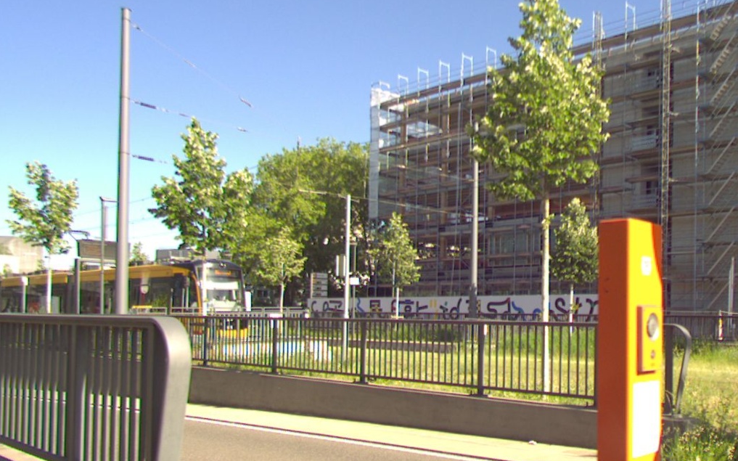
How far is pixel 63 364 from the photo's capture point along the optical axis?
4616 mm

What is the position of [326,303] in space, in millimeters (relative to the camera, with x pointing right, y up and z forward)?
(-3852, -6928, 71120)

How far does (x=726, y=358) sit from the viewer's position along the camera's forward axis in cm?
2133

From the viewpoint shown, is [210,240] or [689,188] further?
[689,188]

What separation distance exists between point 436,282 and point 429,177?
15594mm

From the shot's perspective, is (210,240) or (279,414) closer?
(279,414)

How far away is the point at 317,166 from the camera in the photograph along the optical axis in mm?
74135

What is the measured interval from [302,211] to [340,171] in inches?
370

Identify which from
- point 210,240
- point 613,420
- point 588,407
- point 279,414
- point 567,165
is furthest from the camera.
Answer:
point 210,240

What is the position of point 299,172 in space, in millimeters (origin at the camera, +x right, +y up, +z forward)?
(-6579, 5438, 74055)

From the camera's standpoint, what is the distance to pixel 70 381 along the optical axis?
4453 millimetres

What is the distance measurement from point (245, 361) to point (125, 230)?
735 centimetres

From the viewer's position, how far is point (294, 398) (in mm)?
12117

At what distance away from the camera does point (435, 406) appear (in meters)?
9.79

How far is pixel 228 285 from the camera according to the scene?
99.7 ft

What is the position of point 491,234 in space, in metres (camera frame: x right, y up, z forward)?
(9.64, -0.31, 55.93)

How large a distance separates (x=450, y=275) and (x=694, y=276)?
21791mm

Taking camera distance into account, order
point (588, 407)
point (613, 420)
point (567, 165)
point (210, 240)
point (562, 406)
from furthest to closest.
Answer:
point (210, 240) > point (567, 165) > point (588, 407) > point (562, 406) > point (613, 420)

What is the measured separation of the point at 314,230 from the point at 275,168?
972 centimetres

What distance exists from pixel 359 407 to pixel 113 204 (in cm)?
1752

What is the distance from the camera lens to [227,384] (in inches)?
550

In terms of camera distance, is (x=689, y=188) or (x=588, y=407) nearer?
(x=588, y=407)

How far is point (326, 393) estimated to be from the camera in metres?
11.7
